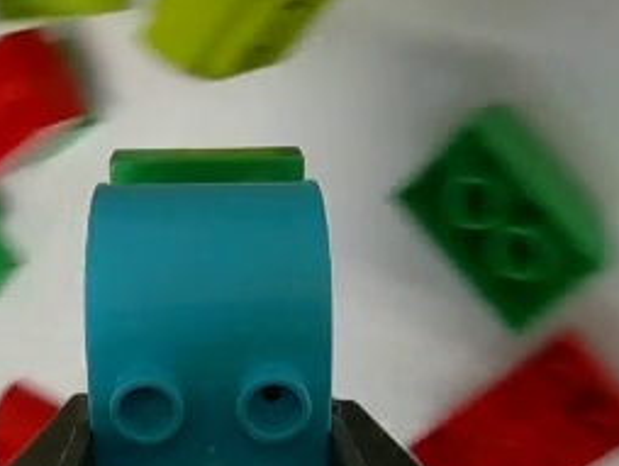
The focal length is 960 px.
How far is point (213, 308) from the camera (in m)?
0.122
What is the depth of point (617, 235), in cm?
23.3
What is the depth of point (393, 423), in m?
0.296
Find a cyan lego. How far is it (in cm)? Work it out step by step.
Location: (205, 274)
Endpoints: (89, 390), (330, 385)
Apparent size = sqrt((330 - 89)^2 + (390 - 385)^2) = 241 px
Real size: about 3.1 cm
Distance from the camera = focal length * real size / apparent size = 960 * 3.1 / 241 = 12.3 cm
